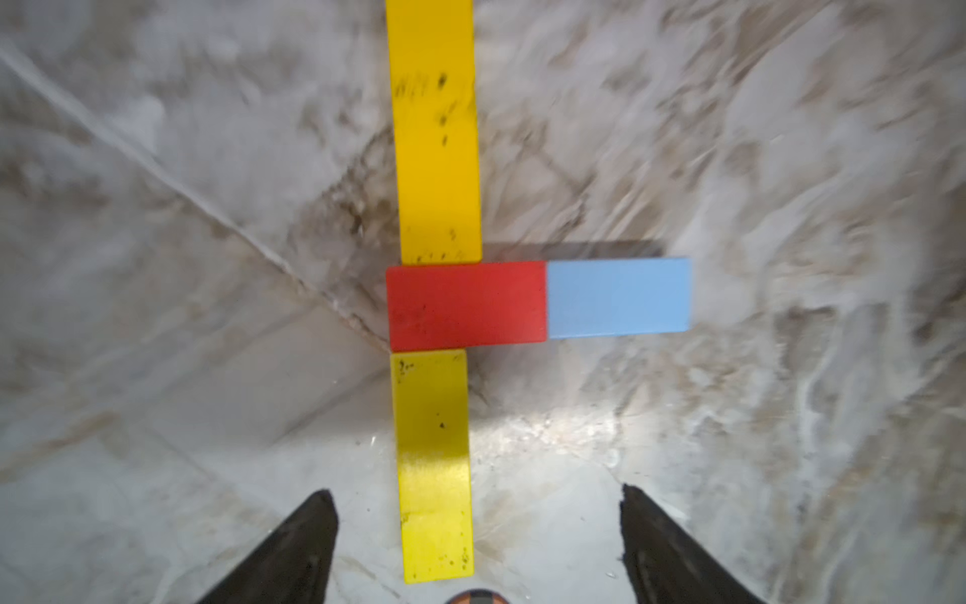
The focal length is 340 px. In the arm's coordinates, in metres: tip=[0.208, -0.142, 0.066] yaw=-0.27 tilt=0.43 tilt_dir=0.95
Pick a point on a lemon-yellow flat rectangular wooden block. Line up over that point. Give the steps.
Lemon-yellow flat rectangular wooden block: at (433, 466)
Going straight down, the gripper lands at: (460, 440)
Error right in the picture ≈ -0.011 m
Error up in the picture ≈ -0.009 m
Picture right, in the arm's axes = (cos(yaw), sin(yaw)) = (cos(-0.27), sin(-0.27)) = (0.964, -0.267)
Picture up, in the arm's axes = (-sin(yaw), cos(yaw)) = (0.267, 0.964)
Move = error right × picture right + error up × picture up = -0.011 × (0.964, -0.267) + (-0.009) × (0.267, 0.964) = (-0.013, -0.006) m
Target = tip + move = (0.208, -0.142) + (-0.013, -0.006) = (0.195, -0.148) m
Distance to move = √((-0.013)² + (-0.006)²) = 0.014 m
Lined up before the move (within 0.02 m)? 0.014 < 0.02, so yes
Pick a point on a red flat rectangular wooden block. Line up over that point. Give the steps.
Red flat rectangular wooden block: at (466, 305)
Going straight down, the gripper lands at: (460, 440)
Error right in the picture ≈ 0.002 m
Error up in the picture ≈ 0.050 m
Picture right, in the arm's axes = (cos(yaw), sin(yaw)) = (cos(-0.27), sin(-0.27)) = (0.964, -0.267)
Picture up, in the arm's axes = (-sin(yaw), cos(yaw)) = (0.267, 0.964)
Move = error right × picture right + error up × picture up = 0.002 × (0.964, -0.267) + 0.050 × (0.267, 0.964) = (0.015, 0.048) m
Target = tip + move = (0.208, -0.142) + (0.015, 0.048) = (0.223, -0.094) m
Distance to move = √(0.015² + 0.048²) = 0.050 m
Lined up before the move (within 0.02 m)? 0.050 ≥ 0.02, so no
